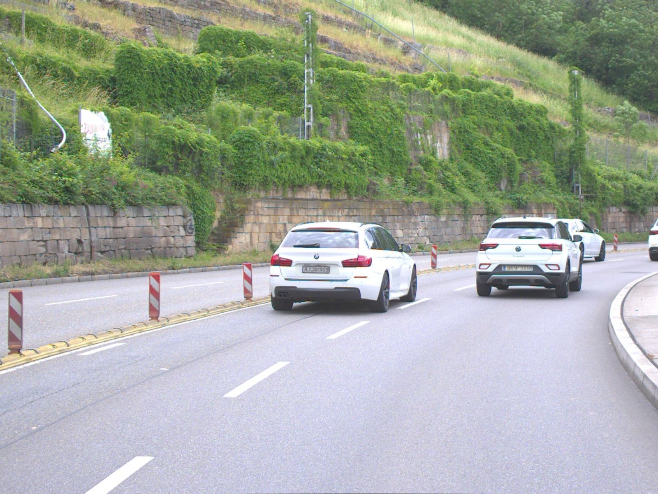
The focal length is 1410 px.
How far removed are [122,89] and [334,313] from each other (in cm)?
2429

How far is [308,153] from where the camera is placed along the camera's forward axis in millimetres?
48197

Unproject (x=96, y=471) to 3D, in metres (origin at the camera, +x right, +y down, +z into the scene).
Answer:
(-1.41, 1.36, 8.59)

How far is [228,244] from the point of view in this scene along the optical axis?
140 feet

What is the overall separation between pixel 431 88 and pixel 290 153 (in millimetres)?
20007

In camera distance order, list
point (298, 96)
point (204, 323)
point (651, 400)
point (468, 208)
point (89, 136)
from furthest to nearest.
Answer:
1. point (468, 208)
2. point (298, 96)
3. point (89, 136)
4. point (204, 323)
5. point (651, 400)

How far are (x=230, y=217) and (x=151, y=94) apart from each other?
15.5ft

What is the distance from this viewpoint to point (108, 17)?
5126 centimetres

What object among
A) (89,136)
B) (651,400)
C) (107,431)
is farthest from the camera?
(89,136)

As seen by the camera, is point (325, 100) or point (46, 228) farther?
point (325, 100)

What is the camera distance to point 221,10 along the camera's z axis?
65.6 metres

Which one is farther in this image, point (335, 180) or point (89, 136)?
point (335, 180)

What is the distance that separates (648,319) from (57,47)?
28.7 m

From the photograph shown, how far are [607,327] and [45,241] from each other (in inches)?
624

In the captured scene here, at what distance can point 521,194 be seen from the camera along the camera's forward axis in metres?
65.9

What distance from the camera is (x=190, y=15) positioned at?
5926cm

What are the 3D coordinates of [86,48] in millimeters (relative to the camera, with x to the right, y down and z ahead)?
(-8013, -6508, 46758)

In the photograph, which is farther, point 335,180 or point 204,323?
point 335,180

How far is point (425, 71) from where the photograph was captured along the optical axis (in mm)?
74904

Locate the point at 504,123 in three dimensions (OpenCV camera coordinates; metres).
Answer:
(8.52, -5.95, 68.32)

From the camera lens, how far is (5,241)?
99.3 feet

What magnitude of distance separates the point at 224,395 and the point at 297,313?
10107 millimetres

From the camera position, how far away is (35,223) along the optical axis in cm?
3172
